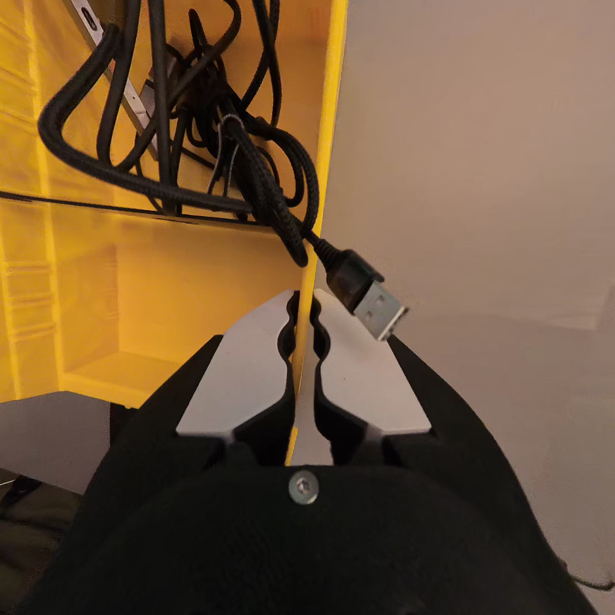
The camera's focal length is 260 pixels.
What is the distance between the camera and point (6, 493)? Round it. 38 cm.
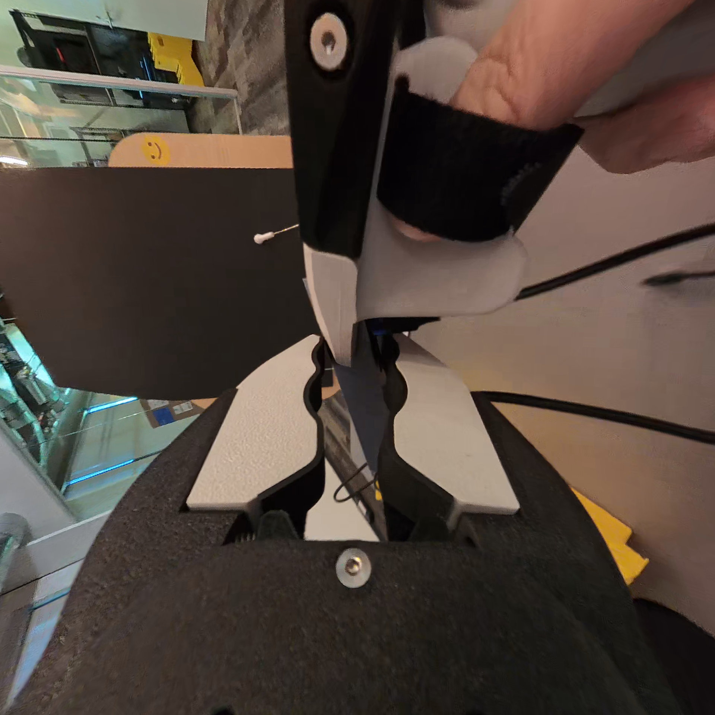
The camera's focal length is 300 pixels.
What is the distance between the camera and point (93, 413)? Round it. 461 cm.
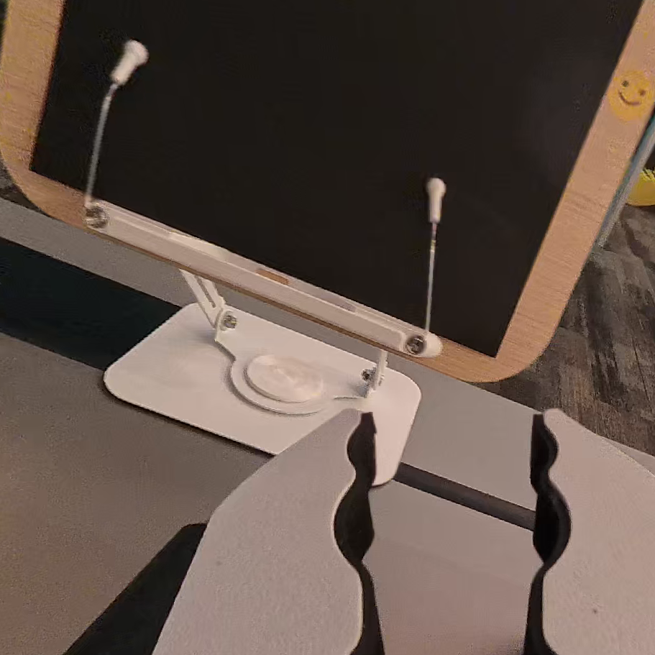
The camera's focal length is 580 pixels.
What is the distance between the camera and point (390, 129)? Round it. 36 cm.
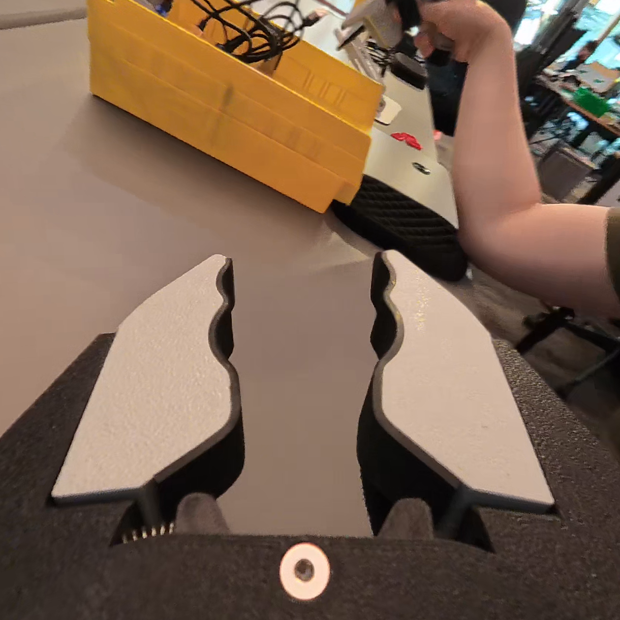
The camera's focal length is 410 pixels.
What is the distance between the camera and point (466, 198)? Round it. 47 cm.
